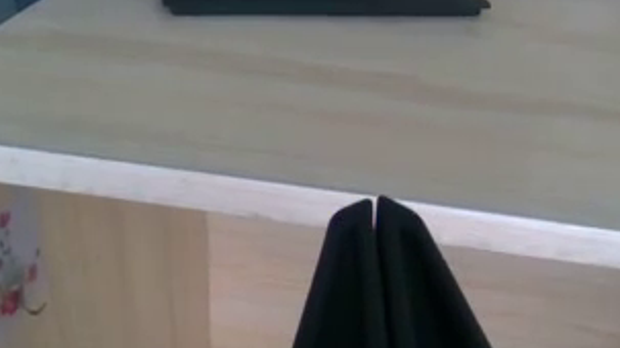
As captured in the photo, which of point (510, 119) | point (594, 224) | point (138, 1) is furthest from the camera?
point (138, 1)

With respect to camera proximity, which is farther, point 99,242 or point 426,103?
point 99,242

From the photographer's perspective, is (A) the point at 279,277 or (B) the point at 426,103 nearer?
(B) the point at 426,103

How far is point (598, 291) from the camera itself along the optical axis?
83.2 centimetres

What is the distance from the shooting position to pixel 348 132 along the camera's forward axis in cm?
31.4

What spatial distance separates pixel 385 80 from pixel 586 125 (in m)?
0.11

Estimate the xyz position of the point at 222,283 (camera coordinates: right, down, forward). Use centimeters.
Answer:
(-12.1, 15.0, 89.6)

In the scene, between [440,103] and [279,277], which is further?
[279,277]

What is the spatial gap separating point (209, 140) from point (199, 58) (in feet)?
0.30

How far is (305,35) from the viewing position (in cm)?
41.8

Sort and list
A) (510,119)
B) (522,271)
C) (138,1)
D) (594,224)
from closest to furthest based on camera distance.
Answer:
(594,224)
(510,119)
(138,1)
(522,271)

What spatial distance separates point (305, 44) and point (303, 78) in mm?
49

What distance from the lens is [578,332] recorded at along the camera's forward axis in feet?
2.85

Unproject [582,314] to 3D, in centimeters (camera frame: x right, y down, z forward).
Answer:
(35.4, 18.4, 85.2)

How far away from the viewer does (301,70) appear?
37.1 cm

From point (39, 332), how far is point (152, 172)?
19.4 cm

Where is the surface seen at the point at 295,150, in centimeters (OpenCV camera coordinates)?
(-0.7, -0.9, 29.3)

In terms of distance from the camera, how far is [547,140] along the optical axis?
1.061 feet

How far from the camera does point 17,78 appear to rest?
334 millimetres

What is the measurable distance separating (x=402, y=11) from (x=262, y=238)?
0.46m

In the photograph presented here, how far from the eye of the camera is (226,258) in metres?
0.88

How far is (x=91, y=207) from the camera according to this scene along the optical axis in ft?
1.55

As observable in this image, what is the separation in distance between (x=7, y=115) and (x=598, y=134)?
0.915 ft
